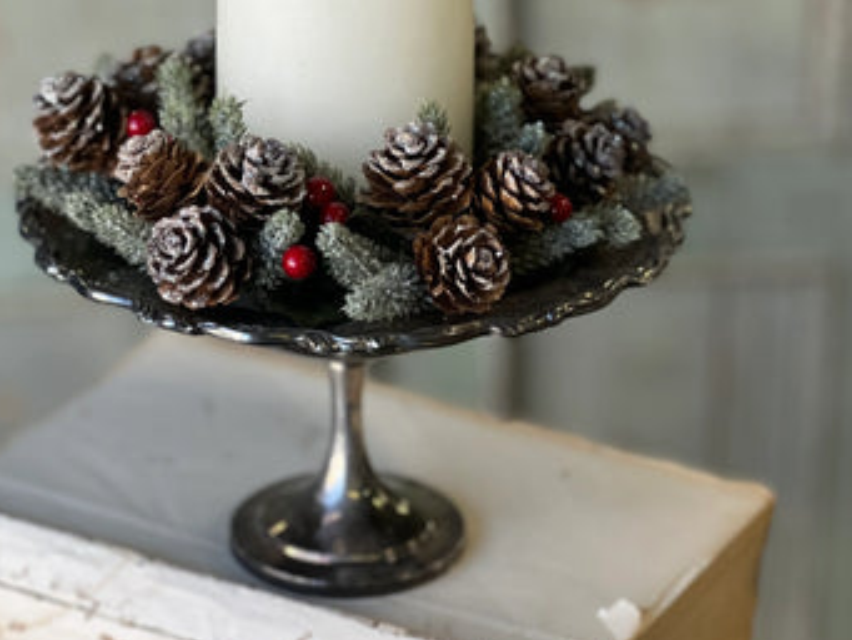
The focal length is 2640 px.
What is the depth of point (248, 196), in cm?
74.0
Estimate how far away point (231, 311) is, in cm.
74.4
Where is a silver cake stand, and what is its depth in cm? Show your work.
Location: (348, 491)
Edges: (43, 271), (668, 261)
Size in pixels = √((668 − 43)² + (271 − 261)²) = 625 px
Physical size ≈ 19.5 cm
Depth = focal length × physical size / size in pixels = 2640 × 19.5 / 625 = 82.4 cm
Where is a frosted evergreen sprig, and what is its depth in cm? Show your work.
Location: (88, 208)
Edges: (21, 168), (146, 243)
Size in pixels = √((146 − 21)² + (243 − 168)²) = 146 px
Physical size ≈ 4.2 cm
Depth = focal length × physical size / size in pixels = 2640 × 4.2 / 146 = 75.9 cm
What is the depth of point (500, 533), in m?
0.86
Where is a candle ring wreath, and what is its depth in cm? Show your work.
Location: (336, 223)
Edges: (16, 178), (685, 203)
Size in pixels = √((685 − 16)² + (203 − 178)²) = 669 px
Physical size ≈ 19.2 cm
Depth = focal length × physical size / size in pixels = 2640 × 19.2 / 669 = 75.8 cm
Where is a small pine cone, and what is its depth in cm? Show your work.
Location: (418, 176)
Edges: (366, 176), (473, 176)
Size in pixels = 473 − 366 = 107 px
Physical size ≈ 3.0 cm
Depth = focal length × physical size / size in pixels = 2640 × 3.0 / 107 = 74.0 cm
